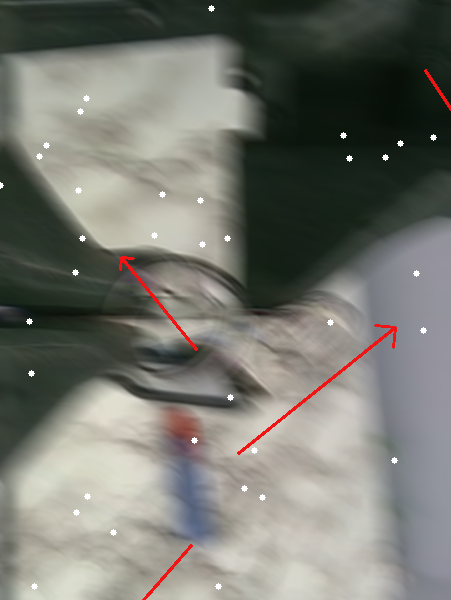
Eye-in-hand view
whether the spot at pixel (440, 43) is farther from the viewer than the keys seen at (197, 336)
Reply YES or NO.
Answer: YES
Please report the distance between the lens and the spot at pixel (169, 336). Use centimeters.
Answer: 14.7 cm
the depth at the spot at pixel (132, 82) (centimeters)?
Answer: 53.5 cm
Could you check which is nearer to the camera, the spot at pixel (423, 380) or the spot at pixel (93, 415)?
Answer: the spot at pixel (93, 415)
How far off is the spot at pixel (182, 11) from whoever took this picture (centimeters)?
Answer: 58.0 cm
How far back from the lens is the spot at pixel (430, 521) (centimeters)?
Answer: 91.1 cm
